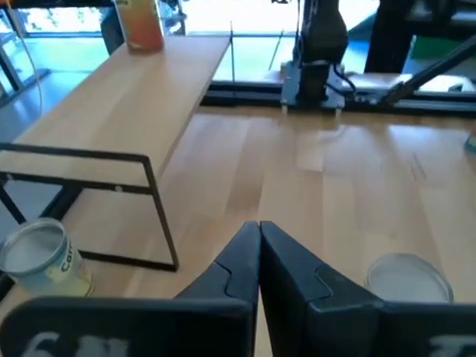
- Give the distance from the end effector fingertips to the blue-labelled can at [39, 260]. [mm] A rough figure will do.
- 310 mm
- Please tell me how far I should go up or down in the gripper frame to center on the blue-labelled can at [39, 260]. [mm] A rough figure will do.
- 137 mm down
